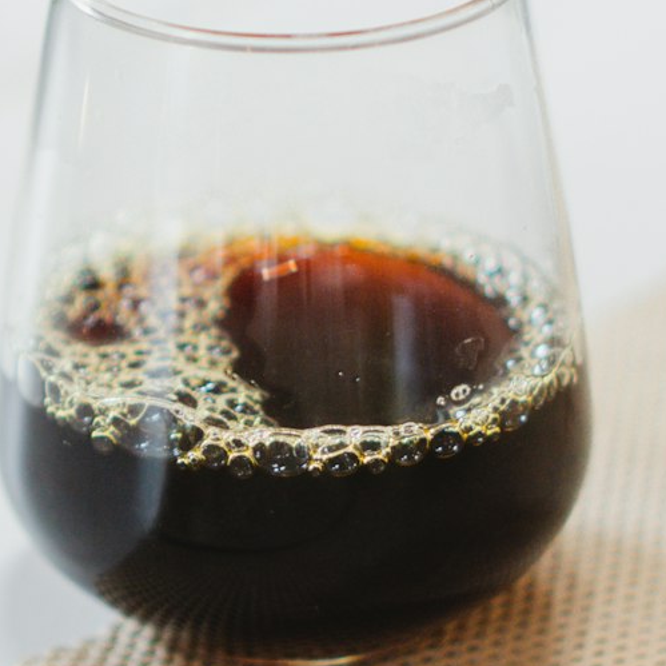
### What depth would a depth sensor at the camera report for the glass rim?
~515 mm.

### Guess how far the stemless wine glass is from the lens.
~533 mm.

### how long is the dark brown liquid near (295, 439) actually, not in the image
~87 mm.

